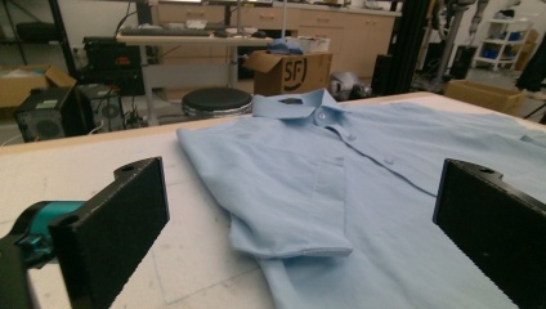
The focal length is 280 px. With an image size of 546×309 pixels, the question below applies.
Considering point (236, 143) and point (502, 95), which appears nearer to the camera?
point (236, 143)

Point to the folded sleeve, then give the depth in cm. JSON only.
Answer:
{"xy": [290, 215], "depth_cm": 22.0}

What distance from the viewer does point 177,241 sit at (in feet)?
0.70

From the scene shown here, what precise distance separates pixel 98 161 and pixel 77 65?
2.82 metres

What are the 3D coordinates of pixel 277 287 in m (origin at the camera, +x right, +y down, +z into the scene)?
(0.002, 0.082, 0.171)

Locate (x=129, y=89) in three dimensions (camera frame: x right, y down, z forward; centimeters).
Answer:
(-128.7, -58.1, 248.6)

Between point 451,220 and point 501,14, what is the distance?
5.25 m

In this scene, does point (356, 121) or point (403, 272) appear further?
point (356, 121)

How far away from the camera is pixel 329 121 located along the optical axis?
434mm

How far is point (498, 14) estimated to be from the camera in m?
3.87

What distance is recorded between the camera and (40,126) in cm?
124.5

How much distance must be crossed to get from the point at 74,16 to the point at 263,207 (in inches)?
119.62

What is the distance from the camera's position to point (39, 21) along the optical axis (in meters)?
2.35

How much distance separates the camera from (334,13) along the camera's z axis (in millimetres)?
2903

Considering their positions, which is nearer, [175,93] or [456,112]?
[456,112]

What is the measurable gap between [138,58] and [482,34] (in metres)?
4.54

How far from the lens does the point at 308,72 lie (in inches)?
76.28

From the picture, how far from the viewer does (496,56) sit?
4.02 m
